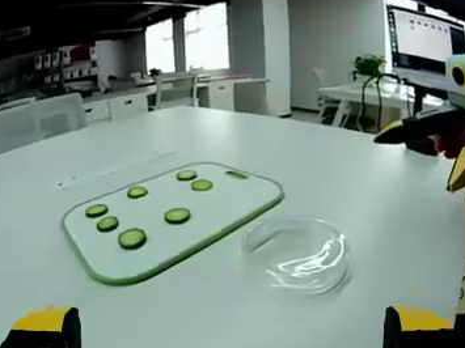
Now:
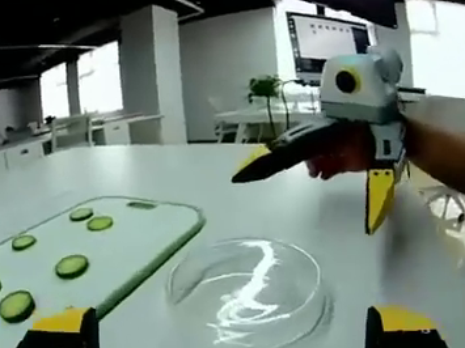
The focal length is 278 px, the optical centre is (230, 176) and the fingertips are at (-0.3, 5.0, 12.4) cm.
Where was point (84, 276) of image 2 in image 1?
[186, 224]
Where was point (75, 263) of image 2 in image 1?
[180, 214]
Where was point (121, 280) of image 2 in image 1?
[213, 231]
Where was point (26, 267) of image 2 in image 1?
[140, 212]
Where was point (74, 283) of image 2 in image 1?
[178, 227]
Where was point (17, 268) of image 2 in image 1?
[132, 212]
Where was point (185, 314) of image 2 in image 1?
[253, 261]
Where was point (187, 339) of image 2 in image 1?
[251, 279]
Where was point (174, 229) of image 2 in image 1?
[260, 198]
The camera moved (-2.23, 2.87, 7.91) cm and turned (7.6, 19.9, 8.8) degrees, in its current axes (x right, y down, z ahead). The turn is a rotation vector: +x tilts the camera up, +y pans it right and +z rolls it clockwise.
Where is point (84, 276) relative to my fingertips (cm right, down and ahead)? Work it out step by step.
Match in image 1: (186, 224)
Lens distortion: too large to triangulate
Depth ≈ 19.8 cm
Right of the camera ≈ -12.2 cm
Down from the camera ≈ 8.4 cm
Offset = (right, down, depth) - fingertips = (-12.2, 8.4, 19.8) - (-0.3, 5.0, 12.4) = (-11.9, 3.4, 7.4) cm
Would closing now pinch that exact spot? no
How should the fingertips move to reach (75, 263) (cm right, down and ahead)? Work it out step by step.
Match in image 1: (180, 214)
Lens distortion: too large to triangulate
Depth ≈ 20.9 cm
Right of the camera ≈ -13.7 cm
Down from the camera ≈ 7.7 cm
Offset = (right, down, depth) - fingertips = (-13.7, 7.7, 20.9) - (-0.3, 5.0, 12.4) = (-13.4, 2.7, 8.5) cm
Would closing now pinch that exact spot? no
